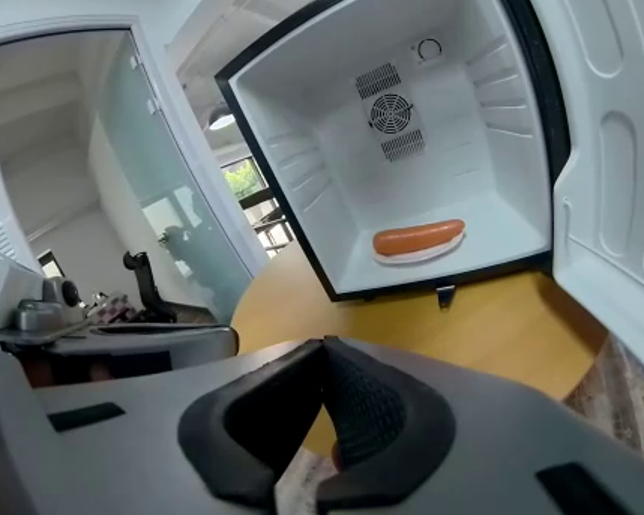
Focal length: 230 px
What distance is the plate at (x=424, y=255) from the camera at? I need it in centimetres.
38.0 cm.
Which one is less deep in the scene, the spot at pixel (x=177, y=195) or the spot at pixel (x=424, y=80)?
The spot at pixel (x=424, y=80).
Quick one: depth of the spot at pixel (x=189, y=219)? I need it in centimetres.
141.8 cm.
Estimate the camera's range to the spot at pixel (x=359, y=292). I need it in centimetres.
42.1 cm.
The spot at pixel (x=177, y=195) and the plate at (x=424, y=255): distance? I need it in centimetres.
154.6 cm.
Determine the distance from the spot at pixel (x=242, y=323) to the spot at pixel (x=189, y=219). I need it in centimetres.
116.1 cm.
